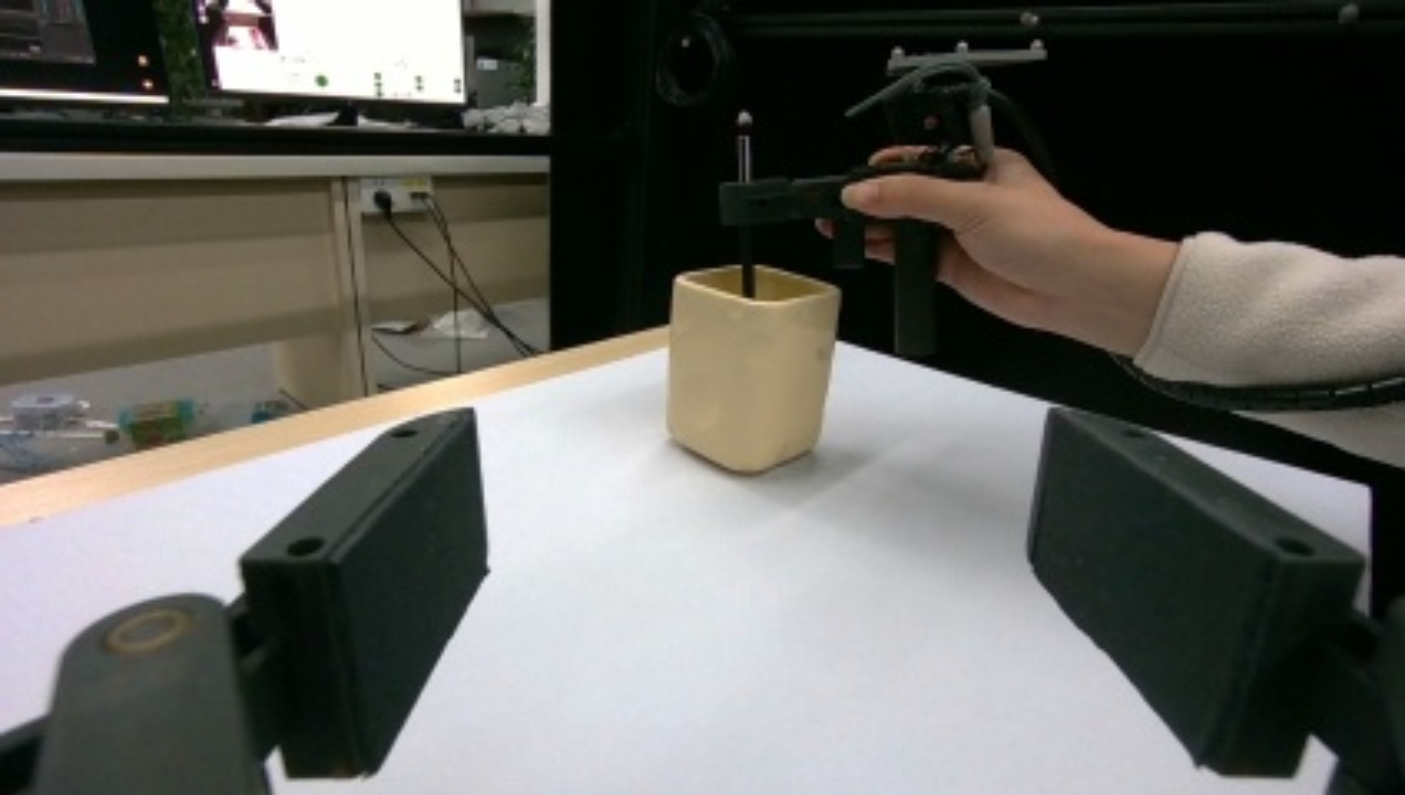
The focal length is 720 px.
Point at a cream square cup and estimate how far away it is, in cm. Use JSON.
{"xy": [747, 342], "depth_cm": 40.2}
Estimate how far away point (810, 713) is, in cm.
26.7
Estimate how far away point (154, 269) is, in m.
1.334
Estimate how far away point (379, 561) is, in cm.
7.0
